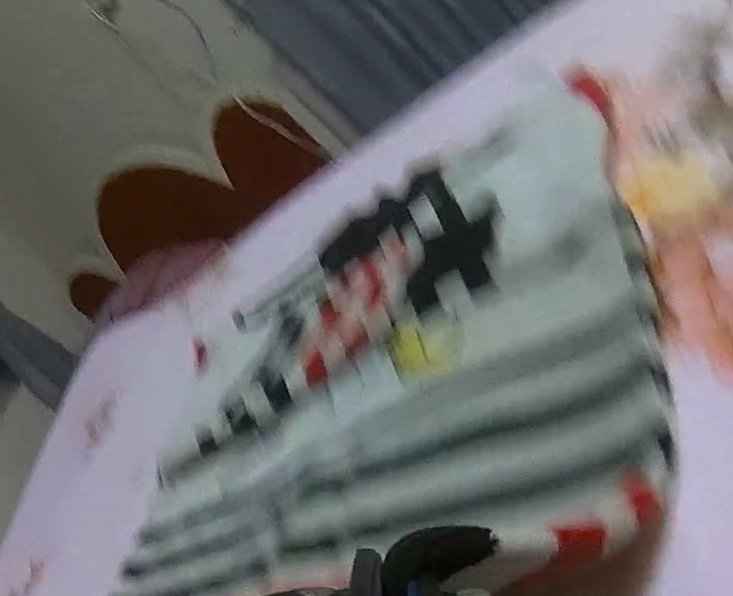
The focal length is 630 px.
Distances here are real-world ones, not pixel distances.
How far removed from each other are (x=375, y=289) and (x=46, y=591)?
20.56 inches

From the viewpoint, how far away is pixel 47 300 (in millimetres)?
2609

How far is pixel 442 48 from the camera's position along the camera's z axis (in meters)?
1.732

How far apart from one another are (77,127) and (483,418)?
7.533 ft

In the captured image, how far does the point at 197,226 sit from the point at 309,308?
1.825m

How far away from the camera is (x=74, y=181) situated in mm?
2315

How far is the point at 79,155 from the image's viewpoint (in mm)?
2242

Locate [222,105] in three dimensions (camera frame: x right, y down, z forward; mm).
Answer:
(-465, -640, 2010)

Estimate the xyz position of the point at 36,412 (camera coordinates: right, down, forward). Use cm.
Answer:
(-135.1, 41.5, 235.3)

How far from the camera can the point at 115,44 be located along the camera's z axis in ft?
6.403

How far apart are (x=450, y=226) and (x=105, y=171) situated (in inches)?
83.34

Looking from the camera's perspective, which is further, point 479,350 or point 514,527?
point 479,350

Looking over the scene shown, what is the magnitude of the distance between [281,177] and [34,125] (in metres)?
1.038

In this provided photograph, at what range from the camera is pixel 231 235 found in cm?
226.4

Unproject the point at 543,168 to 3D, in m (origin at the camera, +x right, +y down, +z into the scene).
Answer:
(0.120, -0.092, 0.428)

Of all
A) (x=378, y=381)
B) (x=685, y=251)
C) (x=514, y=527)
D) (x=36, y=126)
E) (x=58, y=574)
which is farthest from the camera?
(x=36, y=126)

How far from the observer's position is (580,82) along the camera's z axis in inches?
17.92

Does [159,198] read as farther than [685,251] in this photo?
Yes

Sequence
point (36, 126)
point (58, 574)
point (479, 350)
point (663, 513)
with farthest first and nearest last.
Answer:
point (36, 126) → point (58, 574) → point (479, 350) → point (663, 513)

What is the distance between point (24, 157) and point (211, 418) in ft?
7.278

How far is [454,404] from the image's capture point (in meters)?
0.322

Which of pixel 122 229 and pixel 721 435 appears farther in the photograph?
pixel 122 229

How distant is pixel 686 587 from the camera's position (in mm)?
170
